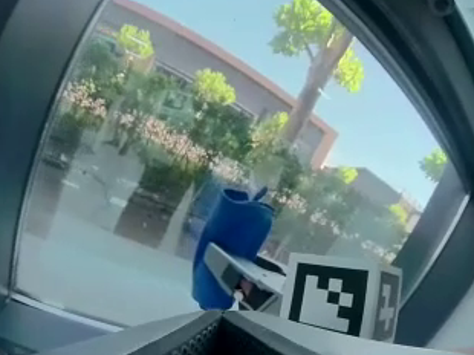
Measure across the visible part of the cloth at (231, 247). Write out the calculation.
True size ≈ 7.2 cm
Edges: (200, 234), (256, 258)
Size in pixels = sqrt((256 - 200)^2 + (258 - 234)^2) = 61 px
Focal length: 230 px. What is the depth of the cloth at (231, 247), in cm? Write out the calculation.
Depth = focal length * true size / size in pixels = 230 * 7.2 / 61 = 27.1 cm
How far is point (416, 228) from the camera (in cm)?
54.7
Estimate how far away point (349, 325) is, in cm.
12.3
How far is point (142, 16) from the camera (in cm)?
22.7
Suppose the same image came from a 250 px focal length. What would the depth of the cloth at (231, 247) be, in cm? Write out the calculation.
Depth = focal length * true size / size in pixels = 250 * 7.2 / 61 = 29.5 cm
